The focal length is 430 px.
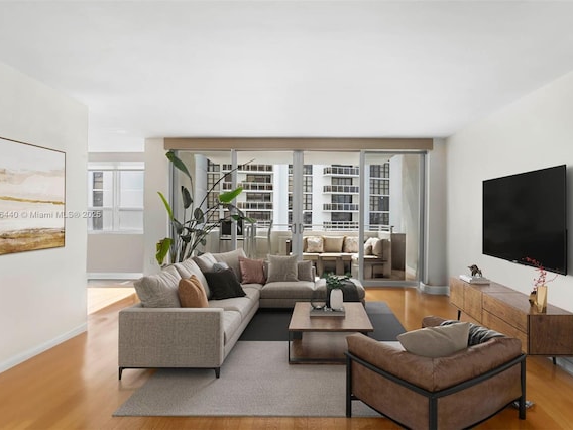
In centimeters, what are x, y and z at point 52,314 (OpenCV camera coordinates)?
(-241, 103, 445)

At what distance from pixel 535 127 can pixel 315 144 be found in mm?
3668

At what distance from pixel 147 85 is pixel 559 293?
14.7 ft

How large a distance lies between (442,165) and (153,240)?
17.1 ft

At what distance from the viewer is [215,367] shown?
3451 mm

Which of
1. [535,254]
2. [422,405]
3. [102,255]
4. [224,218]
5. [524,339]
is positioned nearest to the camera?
[422,405]

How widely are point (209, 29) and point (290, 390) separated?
2712 mm

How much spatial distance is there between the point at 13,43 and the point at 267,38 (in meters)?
2.00

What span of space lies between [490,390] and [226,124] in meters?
4.93

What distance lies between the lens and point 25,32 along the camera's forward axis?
124 inches

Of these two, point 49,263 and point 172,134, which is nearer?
point 49,263

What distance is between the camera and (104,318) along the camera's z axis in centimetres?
553

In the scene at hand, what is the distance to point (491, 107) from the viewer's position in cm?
511

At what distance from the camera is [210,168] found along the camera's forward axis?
770cm

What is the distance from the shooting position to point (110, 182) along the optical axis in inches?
353

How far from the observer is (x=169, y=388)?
10.8ft

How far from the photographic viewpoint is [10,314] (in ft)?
12.7

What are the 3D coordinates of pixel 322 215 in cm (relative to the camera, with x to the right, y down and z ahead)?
(65, 1, 766)

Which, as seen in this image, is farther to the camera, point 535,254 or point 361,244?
point 361,244

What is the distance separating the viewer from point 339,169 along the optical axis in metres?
7.66

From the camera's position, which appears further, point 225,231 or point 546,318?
point 225,231

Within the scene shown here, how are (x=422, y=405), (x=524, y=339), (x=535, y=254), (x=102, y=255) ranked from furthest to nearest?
(x=102, y=255), (x=535, y=254), (x=524, y=339), (x=422, y=405)

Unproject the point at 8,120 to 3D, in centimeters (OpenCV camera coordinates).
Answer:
(-250, -85, 388)
